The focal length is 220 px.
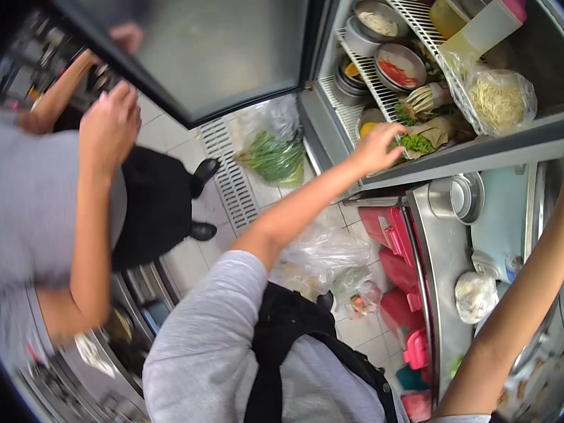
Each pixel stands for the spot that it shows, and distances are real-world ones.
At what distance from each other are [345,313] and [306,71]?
1.22m

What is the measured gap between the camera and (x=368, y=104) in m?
0.73

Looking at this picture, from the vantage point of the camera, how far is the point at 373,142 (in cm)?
35.5

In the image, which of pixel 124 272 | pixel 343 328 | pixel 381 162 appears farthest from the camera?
pixel 343 328

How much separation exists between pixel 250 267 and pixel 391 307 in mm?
1179

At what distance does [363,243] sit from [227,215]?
80.9 cm

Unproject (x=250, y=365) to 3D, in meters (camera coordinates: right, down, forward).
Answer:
(-0.030, 0.133, 0.151)

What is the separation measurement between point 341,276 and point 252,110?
3.619 ft

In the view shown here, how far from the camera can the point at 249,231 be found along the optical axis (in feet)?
1.07

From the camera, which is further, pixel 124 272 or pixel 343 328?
pixel 343 328

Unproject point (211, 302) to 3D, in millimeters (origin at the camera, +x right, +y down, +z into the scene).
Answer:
(-72, 90, 195)

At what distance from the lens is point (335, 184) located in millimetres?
363

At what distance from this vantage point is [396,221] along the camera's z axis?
74.6cm

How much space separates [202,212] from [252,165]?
45.7 cm

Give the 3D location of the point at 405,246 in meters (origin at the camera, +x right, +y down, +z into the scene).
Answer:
(0.467, 0.134, 0.722)

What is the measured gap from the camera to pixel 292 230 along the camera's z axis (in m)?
0.35

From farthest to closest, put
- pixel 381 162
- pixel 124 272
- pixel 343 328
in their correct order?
pixel 343 328, pixel 124 272, pixel 381 162

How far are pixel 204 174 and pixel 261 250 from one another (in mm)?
1058

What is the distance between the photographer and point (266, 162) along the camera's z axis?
1.06 metres

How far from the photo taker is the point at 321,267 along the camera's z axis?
3.623ft

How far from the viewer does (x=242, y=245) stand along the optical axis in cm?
32.0

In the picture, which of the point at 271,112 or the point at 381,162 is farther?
the point at 271,112
